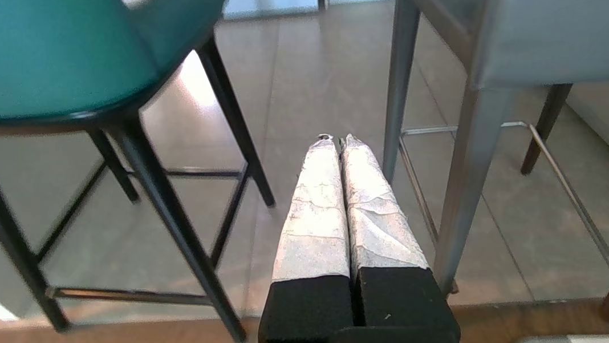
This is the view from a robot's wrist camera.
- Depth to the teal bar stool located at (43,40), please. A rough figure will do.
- 32 centimeters
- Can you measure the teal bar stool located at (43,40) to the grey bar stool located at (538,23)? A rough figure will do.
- 45 centimeters
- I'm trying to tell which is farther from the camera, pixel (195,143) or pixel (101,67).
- pixel (195,143)
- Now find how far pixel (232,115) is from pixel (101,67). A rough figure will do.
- 40 centimeters
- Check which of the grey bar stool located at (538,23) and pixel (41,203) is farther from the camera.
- pixel (41,203)
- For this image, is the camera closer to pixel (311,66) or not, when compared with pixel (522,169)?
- no
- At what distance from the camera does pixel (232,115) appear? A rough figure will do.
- 76 centimeters
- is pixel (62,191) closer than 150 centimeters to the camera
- yes
